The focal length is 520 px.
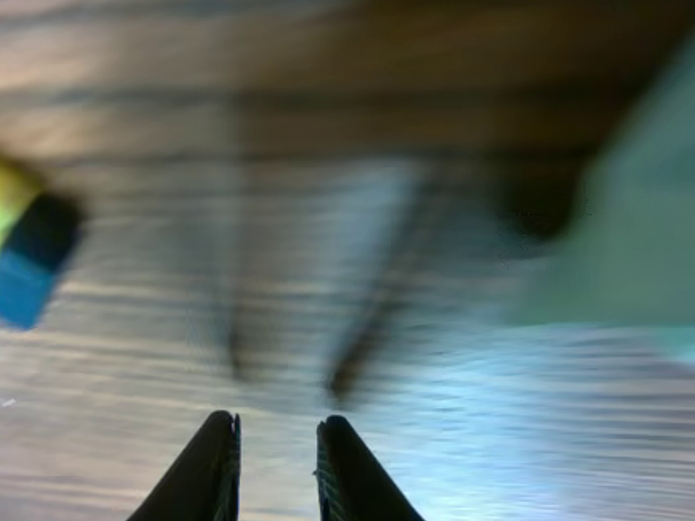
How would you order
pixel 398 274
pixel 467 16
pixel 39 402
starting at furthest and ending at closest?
pixel 39 402 > pixel 398 274 > pixel 467 16

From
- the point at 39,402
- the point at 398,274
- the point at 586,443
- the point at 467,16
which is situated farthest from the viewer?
the point at 39,402

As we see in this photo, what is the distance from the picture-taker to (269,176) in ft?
0.211

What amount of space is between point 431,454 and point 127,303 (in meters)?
0.067

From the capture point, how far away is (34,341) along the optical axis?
0.335ft

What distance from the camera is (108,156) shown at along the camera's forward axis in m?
0.065

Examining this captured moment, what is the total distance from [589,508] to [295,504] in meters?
0.071

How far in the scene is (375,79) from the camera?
0.054 meters

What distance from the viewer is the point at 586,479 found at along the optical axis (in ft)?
0.351

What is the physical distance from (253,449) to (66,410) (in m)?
0.049

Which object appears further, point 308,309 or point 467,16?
point 308,309

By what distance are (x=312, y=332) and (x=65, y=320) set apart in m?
0.049

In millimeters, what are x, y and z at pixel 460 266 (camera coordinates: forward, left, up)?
(71, -15, -1)

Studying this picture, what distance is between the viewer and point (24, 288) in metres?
0.068

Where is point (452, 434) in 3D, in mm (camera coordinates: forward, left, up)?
(103, -20, -33)

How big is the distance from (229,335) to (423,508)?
7.3 cm

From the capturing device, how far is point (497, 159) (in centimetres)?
5.9

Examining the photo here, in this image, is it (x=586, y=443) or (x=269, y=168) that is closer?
(x=269, y=168)

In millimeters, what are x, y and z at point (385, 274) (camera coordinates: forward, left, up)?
(74, -5, -2)

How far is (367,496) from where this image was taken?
6.5 centimetres

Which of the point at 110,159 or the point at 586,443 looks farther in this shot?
the point at 586,443

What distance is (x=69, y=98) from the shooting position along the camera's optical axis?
0.194 feet

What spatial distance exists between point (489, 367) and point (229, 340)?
1.71 inches
